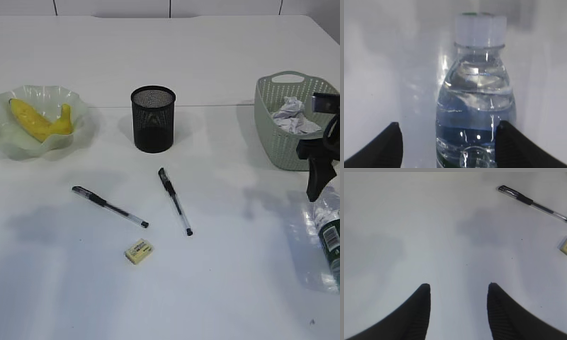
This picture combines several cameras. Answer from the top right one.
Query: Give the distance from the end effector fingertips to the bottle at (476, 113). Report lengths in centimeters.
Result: About 3.0 centimeters.
